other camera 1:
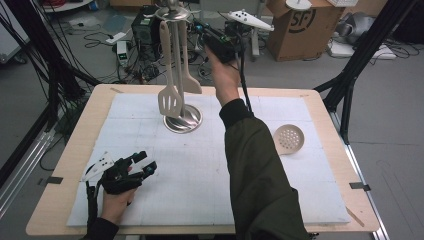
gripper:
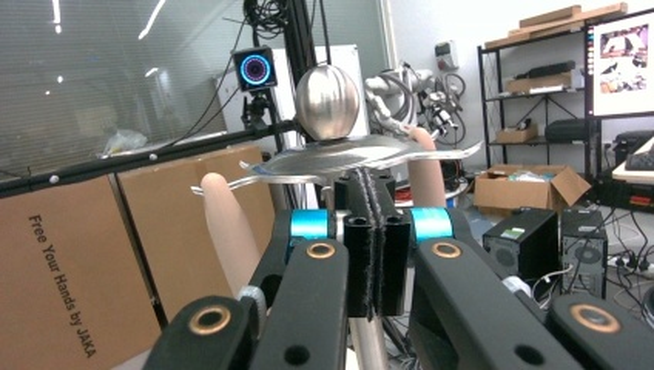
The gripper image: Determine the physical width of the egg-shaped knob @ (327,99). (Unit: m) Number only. 0.030
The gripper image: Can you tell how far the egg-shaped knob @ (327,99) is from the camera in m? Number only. 0.157
